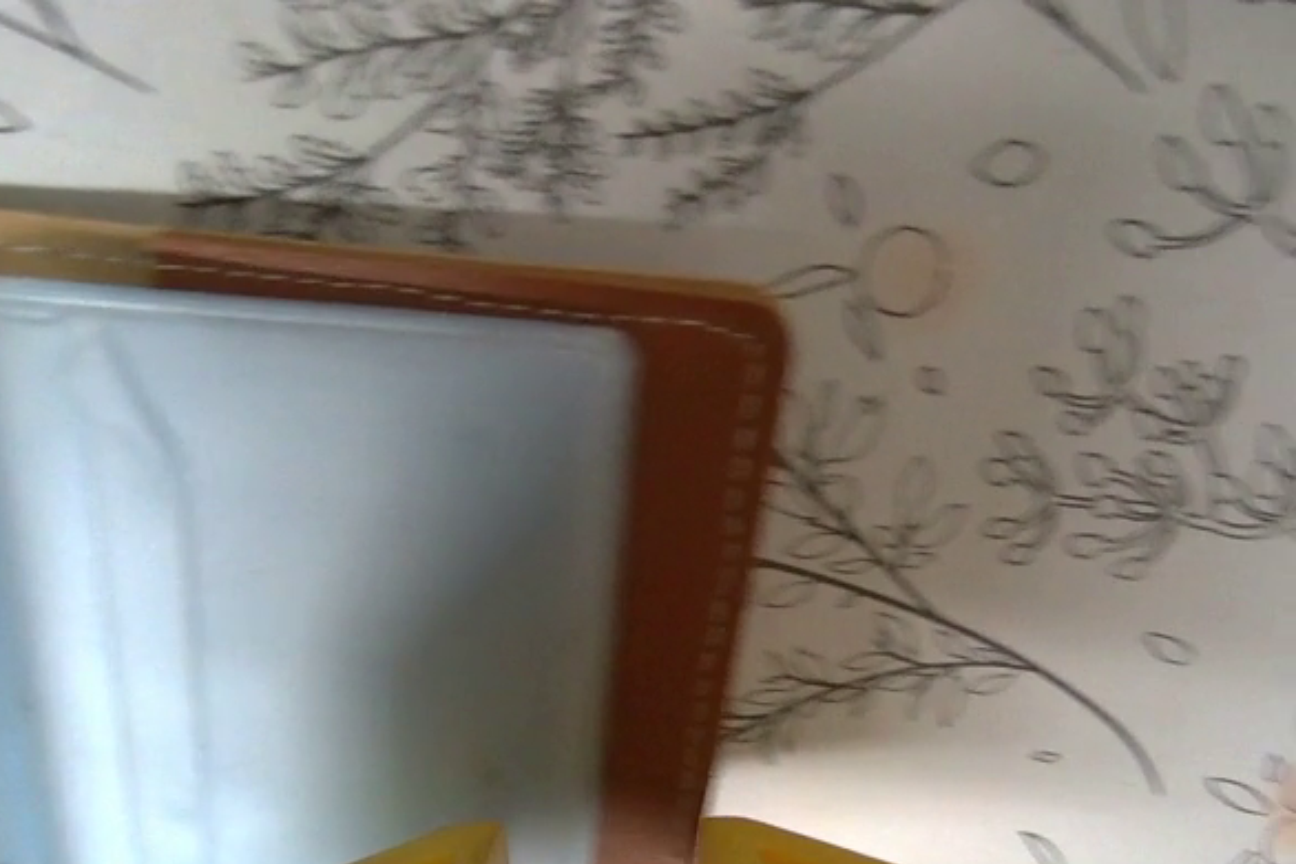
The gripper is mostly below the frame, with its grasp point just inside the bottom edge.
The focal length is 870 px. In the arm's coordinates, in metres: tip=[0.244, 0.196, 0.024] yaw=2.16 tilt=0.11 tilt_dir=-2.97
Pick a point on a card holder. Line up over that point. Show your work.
Card holder: pixel (301, 557)
Going straight down, the gripper lands at: (600, 799)
Gap right in the picture ≈ -0.031 m
Gap up in the picture ≈ 0.033 m
Picture right, in the arm's axes = (cos(yaw), sin(yaw)) = (cos(2.16), sin(2.16)) = (-0.556, 0.831)
Picture up, in the arm's axes = (-sin(yaw), cos(yaw)) = (-0.831, -0.556)
Move = gap right × picture right + gap up × picture up = -0.031 × (-0.556, 0.831) + 0.033 × (-0.831, -0.556) = (-0.010, -0.044) m
Target = tip + move = (0.244, 0.196) + (-0.010, -0.044) = (0.234, 0.152) m
Length of the move = √((-0.010)² + (-0.044)²) = 0.045 m
Already lined up (within 0.02 m)? 0.045 ≥ 0.02, so no
